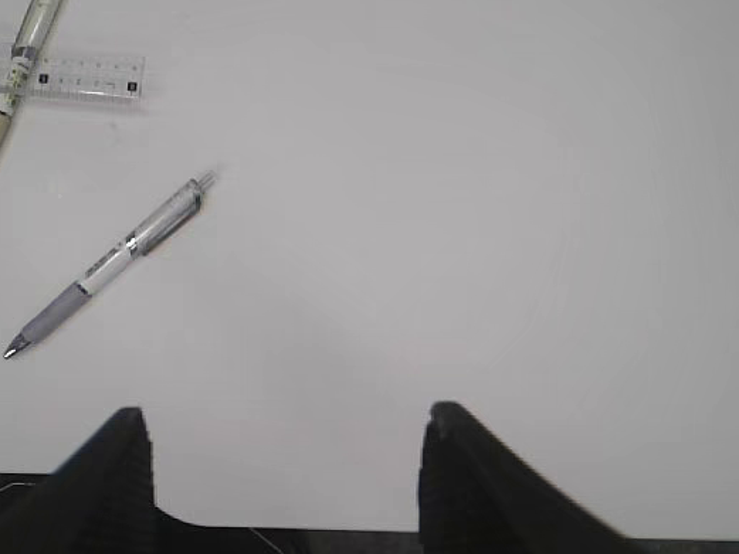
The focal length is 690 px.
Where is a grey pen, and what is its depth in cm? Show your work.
Pixel: (109, 267)
Edges: (10, 357), (215, 176)
Apparent size = √((215 - 10)² + (357 - 176)²) = 273 px
True size ≈ 14.9 cm
Distance = focal length × true size / apparent size = 690 × 14.9 / 273 = 37.7 cm
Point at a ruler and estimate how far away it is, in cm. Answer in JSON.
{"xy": [88, 72], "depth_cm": 39.1}
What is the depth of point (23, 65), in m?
0.39
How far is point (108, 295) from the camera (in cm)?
38.3
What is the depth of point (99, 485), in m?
0.09
